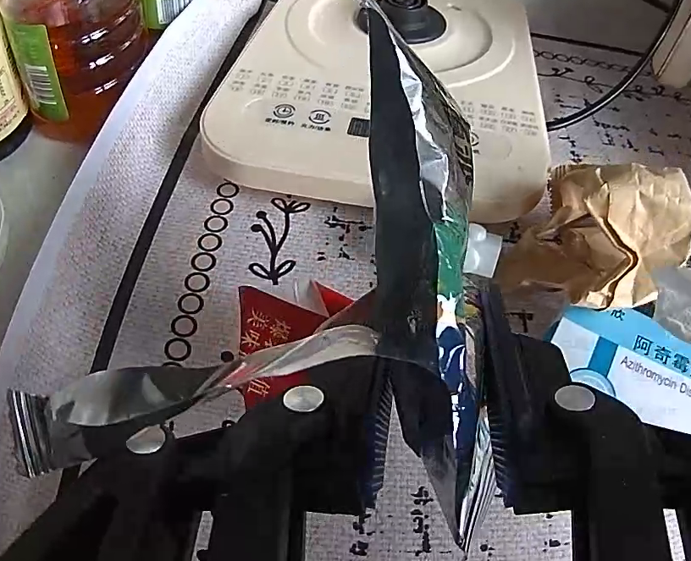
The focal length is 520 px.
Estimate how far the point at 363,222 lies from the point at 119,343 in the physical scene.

Around 4.9 in.

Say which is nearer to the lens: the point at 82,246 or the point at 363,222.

The point at 82,246.

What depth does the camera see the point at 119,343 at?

Around 7.9 in.

